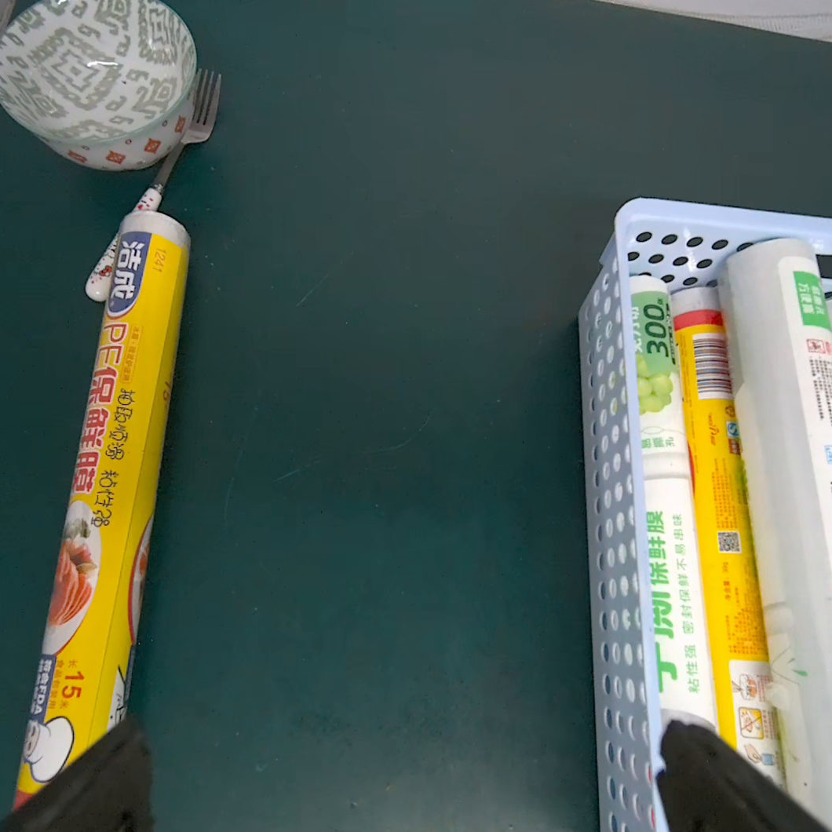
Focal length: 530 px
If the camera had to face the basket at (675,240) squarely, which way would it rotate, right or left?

right

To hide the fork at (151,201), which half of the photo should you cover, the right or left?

left

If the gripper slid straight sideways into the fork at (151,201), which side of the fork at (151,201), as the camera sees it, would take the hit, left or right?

right

